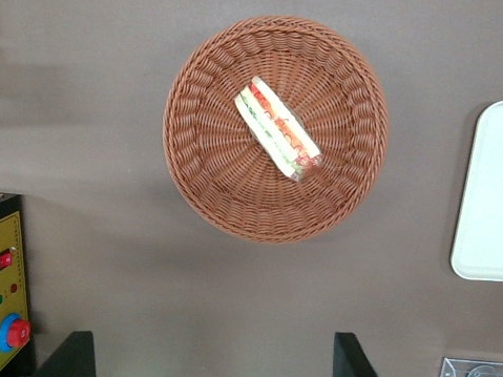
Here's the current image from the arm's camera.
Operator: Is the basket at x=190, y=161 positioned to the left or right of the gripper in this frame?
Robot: Should be left.
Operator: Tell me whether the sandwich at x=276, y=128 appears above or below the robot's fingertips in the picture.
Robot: The sandwich at x=276, y=128 appears above the robot's fingertips in the picture.
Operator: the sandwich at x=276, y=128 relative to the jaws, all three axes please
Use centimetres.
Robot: The sandwich at x=276, y=128 is 4.9 cm right, 9.2 cm up and 34.6 cm forward.
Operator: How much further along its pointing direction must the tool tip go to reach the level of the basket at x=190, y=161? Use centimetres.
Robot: 42.6 cm along the approach axis.
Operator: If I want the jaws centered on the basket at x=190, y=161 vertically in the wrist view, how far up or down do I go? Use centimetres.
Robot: 4.9 cm up.
